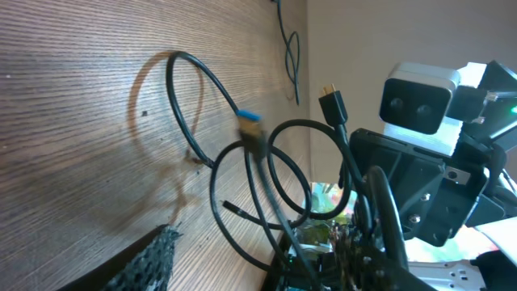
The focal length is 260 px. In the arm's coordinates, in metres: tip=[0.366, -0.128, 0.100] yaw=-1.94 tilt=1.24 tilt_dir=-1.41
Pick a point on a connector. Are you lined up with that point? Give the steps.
Connector: at (331, 99)
Spot straight below the gripper: (50, 210)
Offset right in the image ≈ 0.071 m
Offset up in the image ≈ 0.065 m
Image right, in the arm's axes = (cos(yaw), sin(yaw)) = (cos(-1.94), sin(-1.94)) = (-0.361, -0.933)
Image up, in the arm's axes = (-sin(yaw), cos(yaw)) = (0.933, -0.361)
Move = offset right · image right + offset up · image up = 0.071 · (-0.361, -0.933) + 0.065 · (0.933, -0.361) = (0.035, -0.090) m
New position = tip + move = (0.366, -0.128) + (0.035, -0.090) = (0.401, -0.218) m
Length of the move = √(0.035² + (-0.090)²) = 0.097 m
Lined up (within 0.02 m)? 0.097 ≥ 0.02, so no
